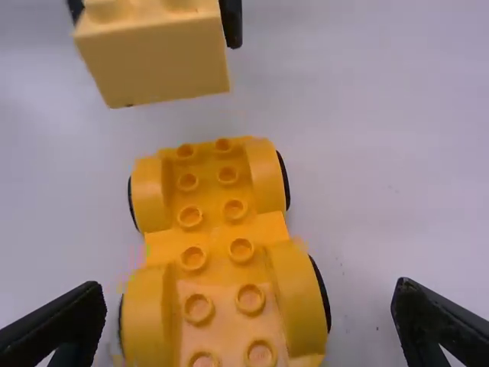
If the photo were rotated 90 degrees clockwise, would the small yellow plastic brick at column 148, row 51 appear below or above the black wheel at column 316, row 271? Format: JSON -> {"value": "above"}
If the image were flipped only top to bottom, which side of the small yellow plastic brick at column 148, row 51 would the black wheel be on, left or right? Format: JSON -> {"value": "right"}
